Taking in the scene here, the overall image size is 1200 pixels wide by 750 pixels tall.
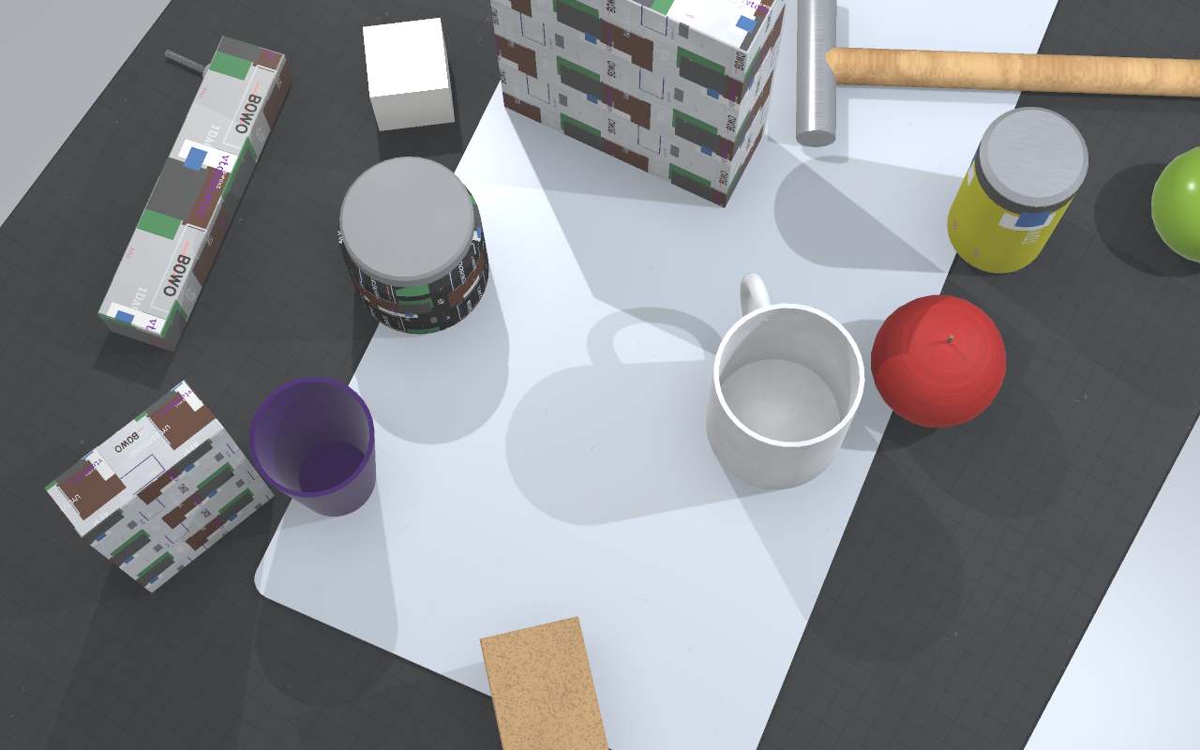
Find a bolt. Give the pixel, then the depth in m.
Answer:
(187, 62), 1.260 m

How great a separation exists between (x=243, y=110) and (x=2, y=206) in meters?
0.883

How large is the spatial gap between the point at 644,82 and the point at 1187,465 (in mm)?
1015

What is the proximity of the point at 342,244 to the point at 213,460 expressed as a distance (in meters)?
0.169

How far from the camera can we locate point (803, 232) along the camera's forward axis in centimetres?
122.4

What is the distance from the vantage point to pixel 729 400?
1.185 metres

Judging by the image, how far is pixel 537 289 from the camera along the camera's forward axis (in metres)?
1.214

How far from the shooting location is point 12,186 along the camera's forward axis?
2.004 m

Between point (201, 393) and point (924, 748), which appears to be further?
point (201, 393)

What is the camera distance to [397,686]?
113.8 cm

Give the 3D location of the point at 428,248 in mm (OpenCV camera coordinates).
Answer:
(-105, -77, 1118)

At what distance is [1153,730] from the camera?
181.7 cm

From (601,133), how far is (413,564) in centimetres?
31.0

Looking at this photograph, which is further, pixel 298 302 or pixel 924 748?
pixel 298 302

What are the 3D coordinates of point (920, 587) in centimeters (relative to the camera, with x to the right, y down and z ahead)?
(20.2, 13.4, 115.4)

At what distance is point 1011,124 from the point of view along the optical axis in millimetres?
1114

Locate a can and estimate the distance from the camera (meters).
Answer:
[1016, 188], 1.101 meters

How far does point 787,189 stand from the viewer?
123.4cm

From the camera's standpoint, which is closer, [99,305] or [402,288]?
[402,288]
